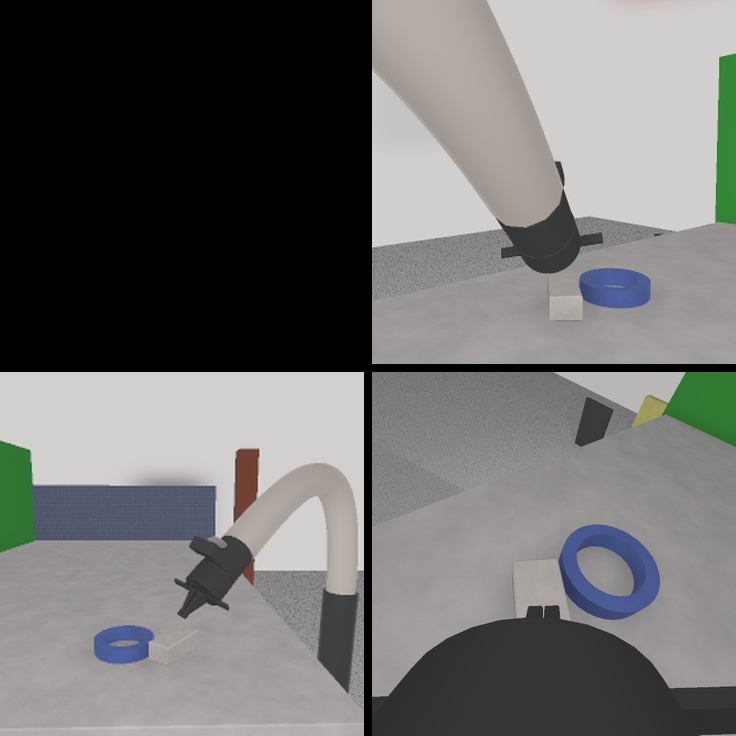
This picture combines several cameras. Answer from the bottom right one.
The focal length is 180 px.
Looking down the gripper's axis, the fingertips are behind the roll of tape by 11.1 centimetres.
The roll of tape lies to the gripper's right.
